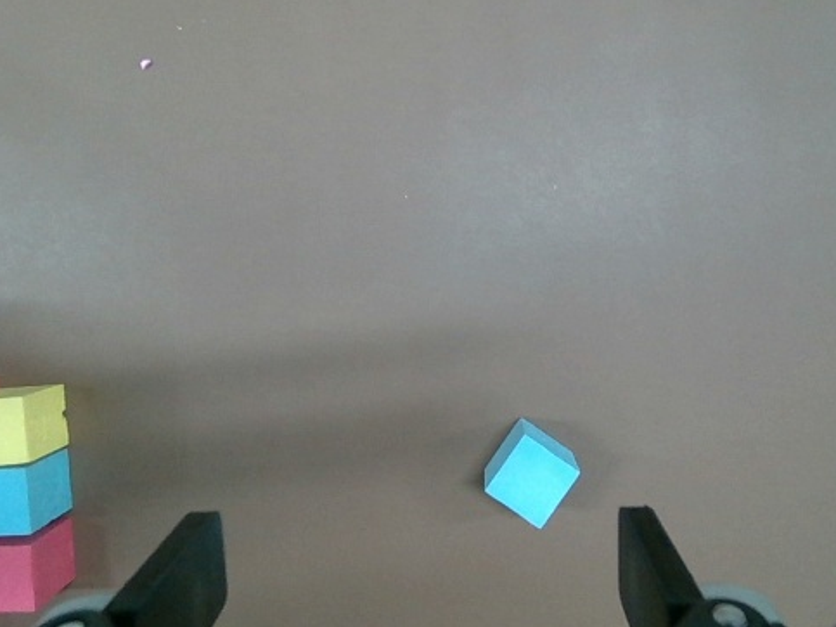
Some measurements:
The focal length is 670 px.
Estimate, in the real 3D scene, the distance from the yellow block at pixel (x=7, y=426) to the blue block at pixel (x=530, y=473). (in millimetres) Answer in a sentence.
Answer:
The 3D distance between the yellow block at pixel (x=7, y=426) and the blue block at pixel (x=530, y=473) comes to 450 mm.
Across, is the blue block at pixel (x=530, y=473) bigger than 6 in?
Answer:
no
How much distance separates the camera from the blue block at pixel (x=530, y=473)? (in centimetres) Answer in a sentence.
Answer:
In this image, the depth of the blue block at pixel (x=530, y=473) is roughly 56.6 cm.
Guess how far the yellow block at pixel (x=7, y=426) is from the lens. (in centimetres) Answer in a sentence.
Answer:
The yellow block at pixel (x=7, y=426) appears at a camera distance of 57.1 cm.
